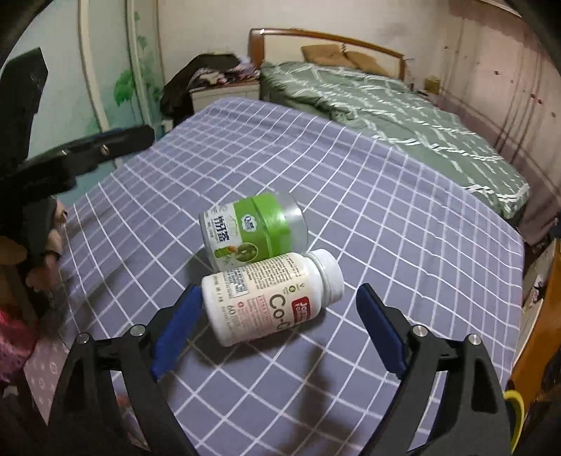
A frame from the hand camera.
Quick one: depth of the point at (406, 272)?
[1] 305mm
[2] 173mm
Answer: [2] 173mm
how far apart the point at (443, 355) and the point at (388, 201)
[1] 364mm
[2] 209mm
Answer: [2] 209mm
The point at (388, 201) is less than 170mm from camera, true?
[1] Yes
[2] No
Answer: [2] No
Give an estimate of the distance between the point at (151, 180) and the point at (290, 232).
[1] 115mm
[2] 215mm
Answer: [2] 215mm
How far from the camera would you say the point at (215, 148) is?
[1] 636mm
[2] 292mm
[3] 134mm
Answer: [2] 292mm
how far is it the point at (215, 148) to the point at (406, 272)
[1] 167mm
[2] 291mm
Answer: [2] 291mm
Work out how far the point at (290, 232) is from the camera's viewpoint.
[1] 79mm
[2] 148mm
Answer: [2] 148mm
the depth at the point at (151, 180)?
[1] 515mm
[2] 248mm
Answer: [2] 248mm
